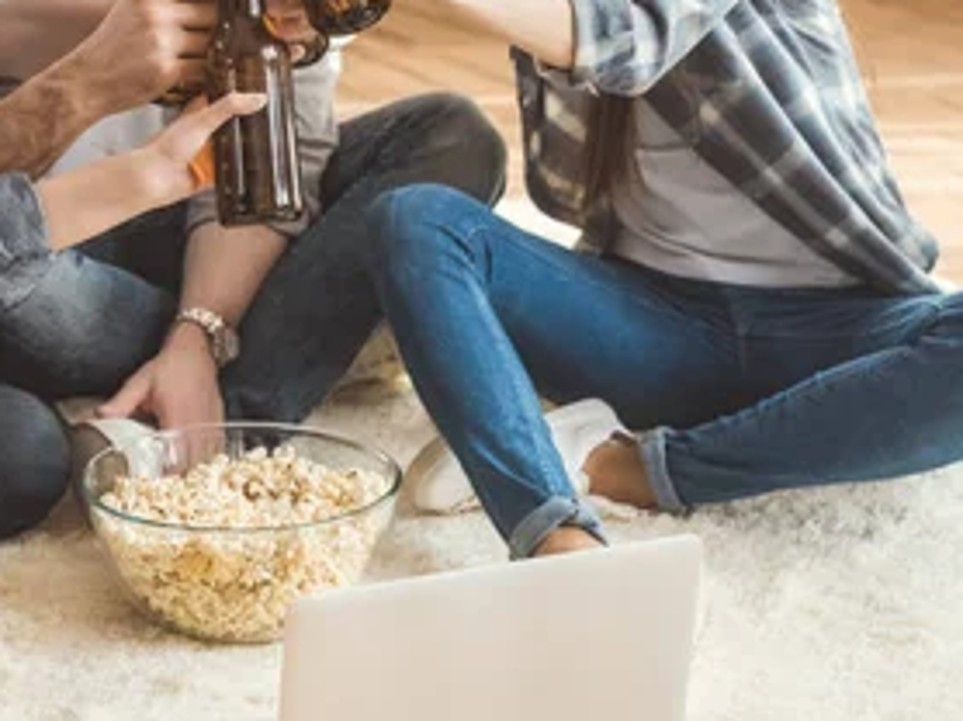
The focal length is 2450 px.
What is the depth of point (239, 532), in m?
1.817
